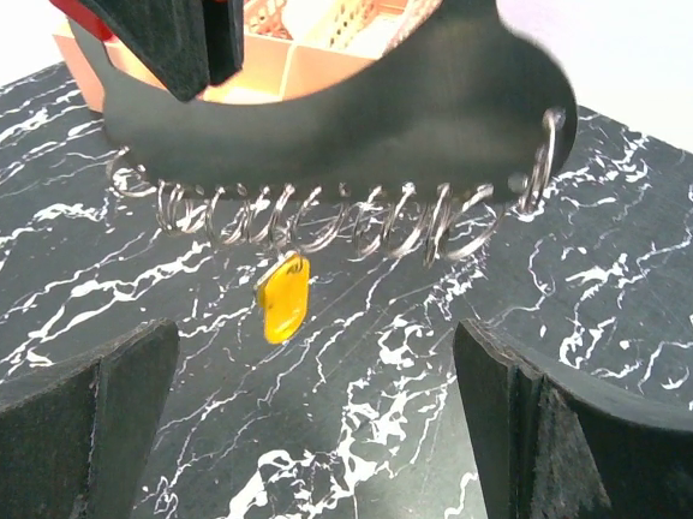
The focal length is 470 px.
**Question:** Give an estimate of the distance between point [487, 69] and point [531, 240]. Report lengths in cm.
**Answer:** 34.5 cm

**Question:** How far away from the viewer does point [413, 276] sit (cm)?
**Answer:** 38.9 cm

**Question:** What is the depth value of point [437, 483] (cm)?
**Answer:** 29.0 cm

**Question:** Compare the depth of point [141, 302] and point [291, 3]. Which is farther?
**Answer:** point [291, 3]

**Question:** How far from the camera would you say point [487, 69] is (cm)?
**Answer:** 9.5 cm

**Question:** How far is point [531, 240] beyond point [246, 429] as seen from the camera (cm)?
**Answer:** 10.2 cm

